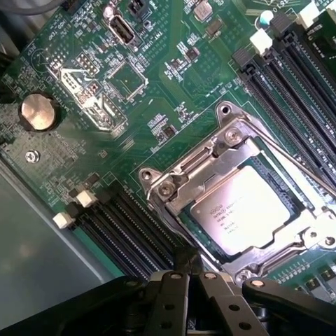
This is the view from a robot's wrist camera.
### How far is the spot at pixel (x=202, y=95) from where the picture was taken in m?
0.145 meters.

### what depth is the cpu seen at (x=250, y=209) at
(in m)
0.149 meters.

### Of the spot at pixel (x=197, y=260) and the spot at pixel (x=129, y=146), which has the smaller depth?
The spot at pixel (x=197, y=260).

### the spot at pixel (x=254, y=206) further than 0.25 meters from cam
No.

### Could you estimate how far the spot at pixel (x=184, y=20) is from the camera in m?
0.137 meters.

